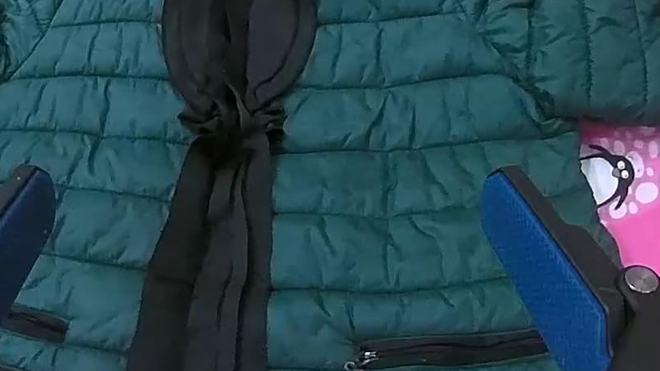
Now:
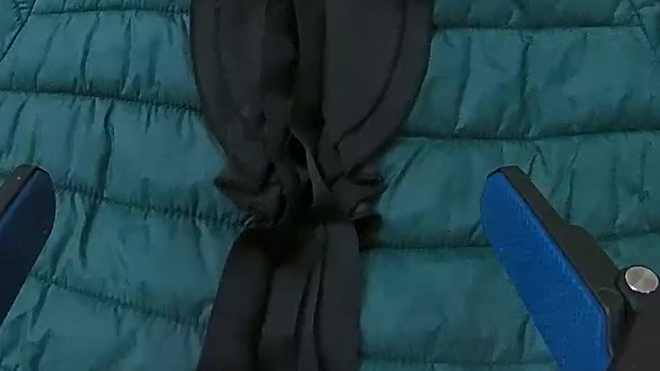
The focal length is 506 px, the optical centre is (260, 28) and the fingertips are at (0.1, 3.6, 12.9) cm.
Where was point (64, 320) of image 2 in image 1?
[76, 207]
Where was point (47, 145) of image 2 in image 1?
[63, 108]
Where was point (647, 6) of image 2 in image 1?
out of view
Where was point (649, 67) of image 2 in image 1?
[468, 36]
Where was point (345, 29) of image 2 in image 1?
[260, 27]
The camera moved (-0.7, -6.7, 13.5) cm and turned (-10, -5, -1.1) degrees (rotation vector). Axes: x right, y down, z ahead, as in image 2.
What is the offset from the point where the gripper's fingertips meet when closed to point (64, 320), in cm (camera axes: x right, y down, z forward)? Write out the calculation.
In image 1: (76, 207)
Lens distortion: too large to triangulate
Estimated depth: about 18.2 cm
Right of the camera: about -8.6 cm
Down from the camera: about 12.8 cm
Offset = (right, down, depth) - fingertips = (-8.6, 12.8, 18.2) - (0.1, 3.6, 12.9) = (-8.7, 9.2, 5.3) cm
If I closed now, would that point be between the fingertips? no
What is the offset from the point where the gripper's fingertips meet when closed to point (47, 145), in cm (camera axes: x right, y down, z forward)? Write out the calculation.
In image 1: (63, 108)
Lens distortion: large, but it has little effect on this depth
Without the rotation = (63, 108) rotated by (10, 5, 1.1) degrees = (114, 15)
Shift in y = 15 - 145 = -130 px
Pixels from centre = 15 - 28 = -13 px
Depth = (focal length * move down - pixels from centre * move ahead) / shift = (506 * (-6.7) - (-13) * 13.5) / (-130) = (-3390.2 - (-175.5)) / (-130) = -3214.7 / (-130) = 24.7 cm
Right of the camera: about -11.3 cm
Down from the camera: about 6.2 cm
Offset = (right, down, depth) - fingertips = (-11.3, 6.2, 24.7) - (0.1, 3.6, 12.9) = (-11.4, 2.6, 11.8) cm
If I closed now, would that point be between the fingertips? no
